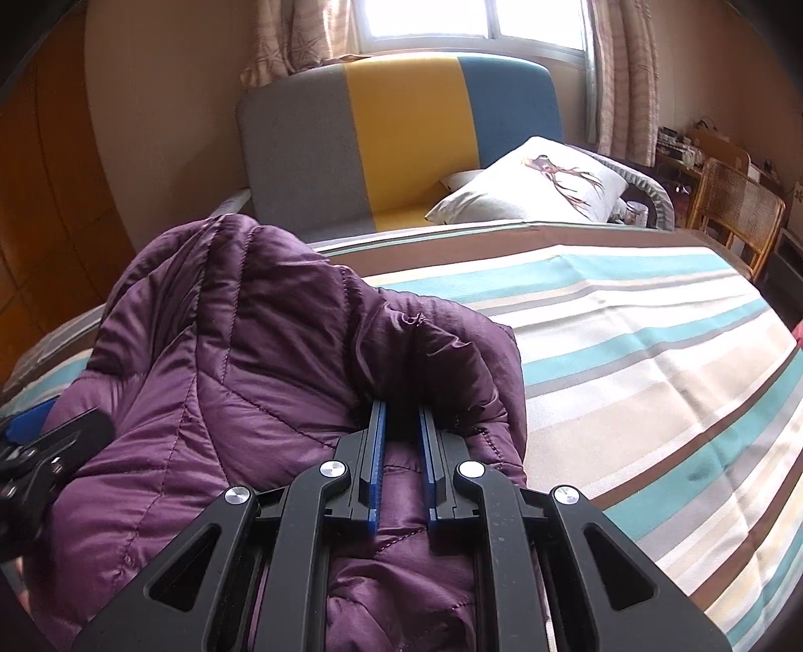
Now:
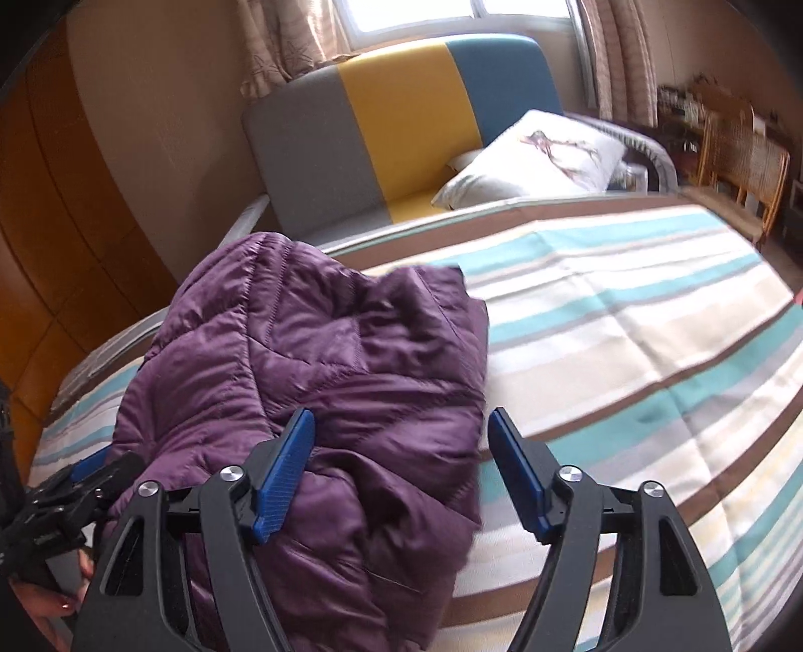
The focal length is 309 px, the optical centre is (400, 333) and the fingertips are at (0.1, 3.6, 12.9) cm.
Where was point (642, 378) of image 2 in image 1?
[689, 431]
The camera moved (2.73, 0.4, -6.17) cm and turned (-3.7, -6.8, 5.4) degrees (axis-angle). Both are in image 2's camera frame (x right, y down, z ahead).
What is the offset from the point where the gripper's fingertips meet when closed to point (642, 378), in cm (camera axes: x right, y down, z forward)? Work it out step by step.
In image 1: (689, 431)
Lens distortion: too large to triangulate
Depth by eye ~ 16.0 cm
Right of the camera ~ 16.4 cm
Down from the camera ~ 3.1 cm
From the fingertips = (right, down, depth) - fingertips = (16.4, 3.1, 16.0) - (0.1, 3.6, 12.9) = (16.3, -0.5, 3.1) cm
Between the fingers? no
